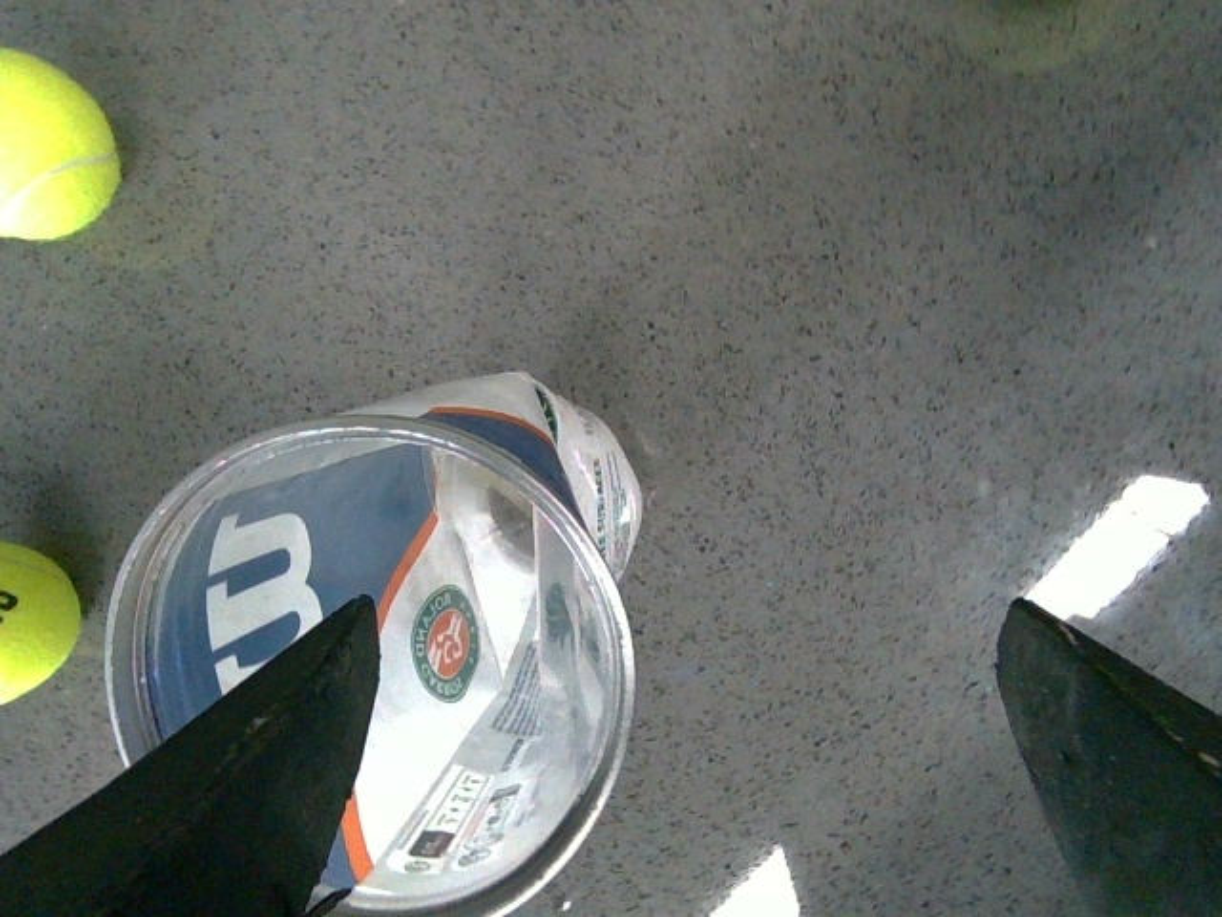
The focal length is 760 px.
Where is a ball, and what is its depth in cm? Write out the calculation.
Location: (58, 142)
Endpoints: (60, 71), (60, 235)
Size in the image = 235 - 71 = 164 px
Physical size ≈ 6.1 cm
Distance = focal length * physical size / size in the image = 760 * 6.1 / 164 = 28.3 cm
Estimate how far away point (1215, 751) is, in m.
0.072
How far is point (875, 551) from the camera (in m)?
0.305
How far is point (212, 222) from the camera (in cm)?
32.5
